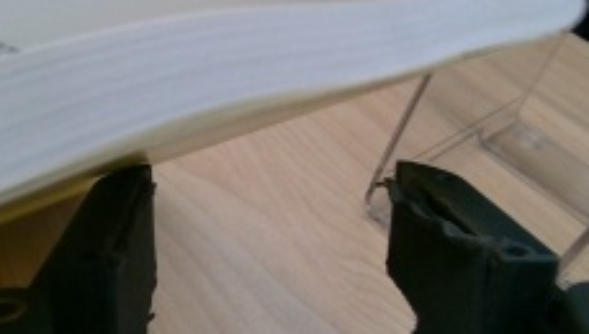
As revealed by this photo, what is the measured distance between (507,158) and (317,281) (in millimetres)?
154

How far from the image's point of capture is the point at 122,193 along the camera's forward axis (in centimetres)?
8.7

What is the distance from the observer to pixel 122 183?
0.296 ft

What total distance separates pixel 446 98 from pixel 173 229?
0.136 metres

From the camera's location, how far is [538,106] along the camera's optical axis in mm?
381

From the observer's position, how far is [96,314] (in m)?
0.068

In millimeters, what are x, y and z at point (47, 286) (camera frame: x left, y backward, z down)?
(31, -67, 15)

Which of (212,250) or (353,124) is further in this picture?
(353,124)

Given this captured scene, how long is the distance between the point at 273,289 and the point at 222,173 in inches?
2.72

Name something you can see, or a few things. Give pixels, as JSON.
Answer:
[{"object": "book", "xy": [65, 75]}]

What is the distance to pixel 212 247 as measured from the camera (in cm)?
24.0

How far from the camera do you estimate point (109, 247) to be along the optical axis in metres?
0.072

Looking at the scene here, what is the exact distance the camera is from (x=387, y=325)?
233 millimetres

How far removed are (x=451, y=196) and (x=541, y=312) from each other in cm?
2.2

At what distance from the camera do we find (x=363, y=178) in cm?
29.4

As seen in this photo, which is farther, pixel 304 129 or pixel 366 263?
pixel 304 129

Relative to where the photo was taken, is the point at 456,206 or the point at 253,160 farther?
the point at 253,160

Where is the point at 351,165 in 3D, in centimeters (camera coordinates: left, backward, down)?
(-2.9, -30.0, -0.1)
